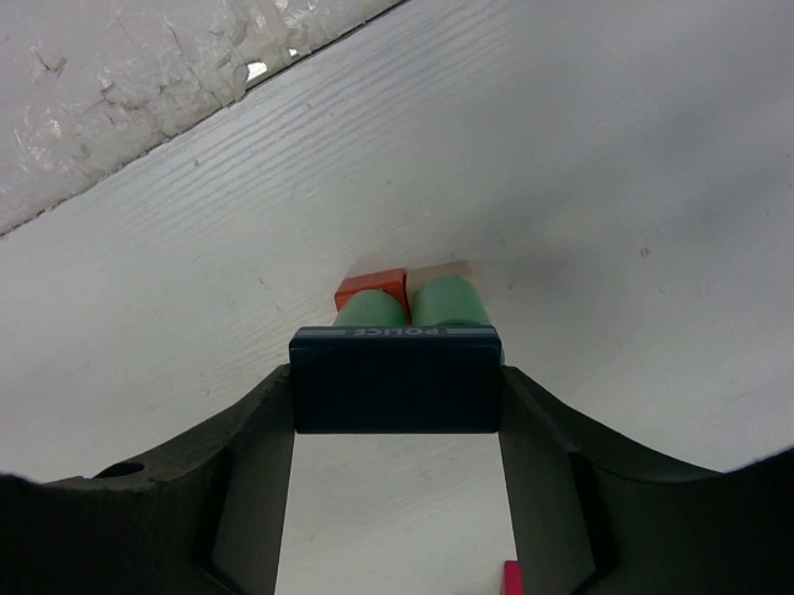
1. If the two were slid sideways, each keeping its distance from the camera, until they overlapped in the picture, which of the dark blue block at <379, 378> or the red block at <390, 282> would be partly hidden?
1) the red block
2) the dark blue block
1)
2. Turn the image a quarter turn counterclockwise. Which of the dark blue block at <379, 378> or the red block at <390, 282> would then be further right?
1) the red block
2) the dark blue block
2)
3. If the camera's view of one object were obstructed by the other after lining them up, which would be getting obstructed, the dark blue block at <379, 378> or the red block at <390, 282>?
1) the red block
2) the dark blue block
1)
